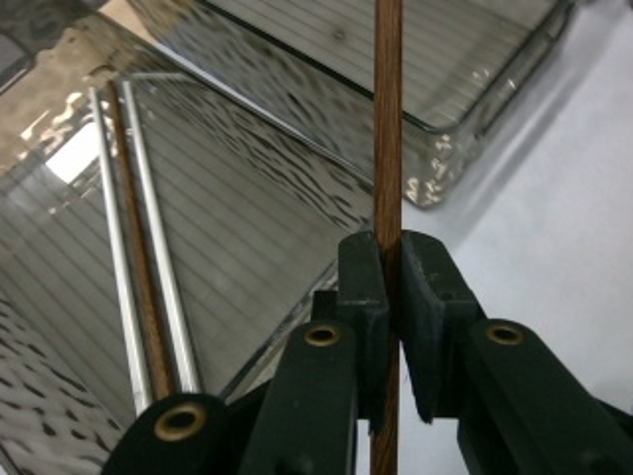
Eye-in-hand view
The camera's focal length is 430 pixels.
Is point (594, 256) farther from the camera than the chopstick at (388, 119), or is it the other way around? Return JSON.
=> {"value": "point (594, 256)"}
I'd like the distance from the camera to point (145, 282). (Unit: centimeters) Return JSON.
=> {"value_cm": 24.1}
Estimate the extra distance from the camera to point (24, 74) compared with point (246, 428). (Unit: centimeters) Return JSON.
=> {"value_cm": 23.0}
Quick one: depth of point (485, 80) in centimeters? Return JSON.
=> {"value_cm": 26.1}
